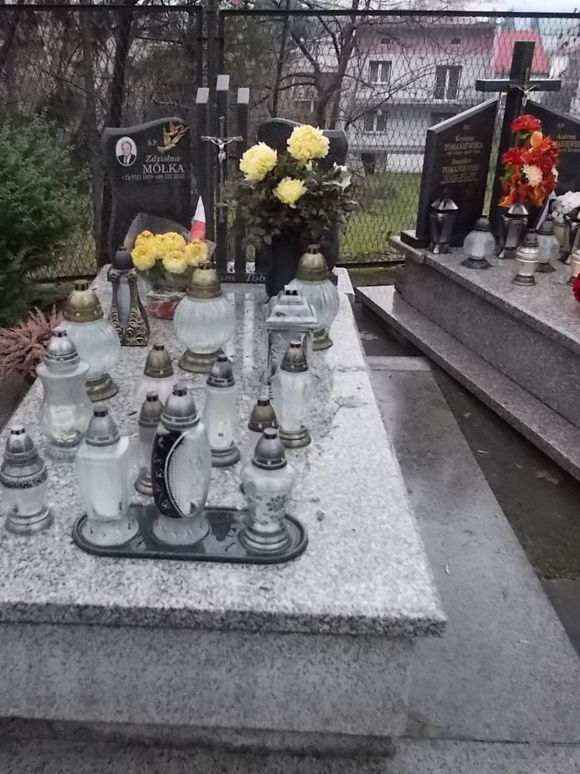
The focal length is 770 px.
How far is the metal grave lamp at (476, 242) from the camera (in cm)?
330.4
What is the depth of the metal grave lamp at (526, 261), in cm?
320.5
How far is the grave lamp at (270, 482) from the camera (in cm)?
157.1
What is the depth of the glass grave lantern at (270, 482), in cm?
157.1
